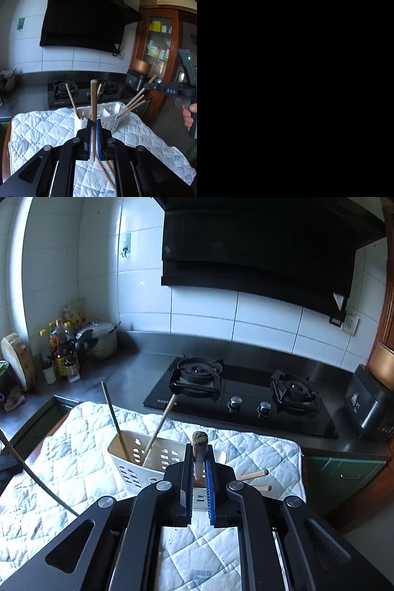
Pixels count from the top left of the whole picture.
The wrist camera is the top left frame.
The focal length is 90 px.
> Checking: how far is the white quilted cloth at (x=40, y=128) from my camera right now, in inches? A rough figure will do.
14 in, roughly.
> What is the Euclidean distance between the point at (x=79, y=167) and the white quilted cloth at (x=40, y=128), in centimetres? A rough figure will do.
Close to 25 cm.
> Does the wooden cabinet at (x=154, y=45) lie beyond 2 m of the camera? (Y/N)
N.
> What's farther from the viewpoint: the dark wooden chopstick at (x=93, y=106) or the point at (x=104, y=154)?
It would be the dark wooden chopstick at (x=93, y=106).
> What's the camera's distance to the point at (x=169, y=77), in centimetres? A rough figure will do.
Looks like 83 cm.
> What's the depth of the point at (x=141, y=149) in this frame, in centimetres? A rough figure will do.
It's about 7 cm away.
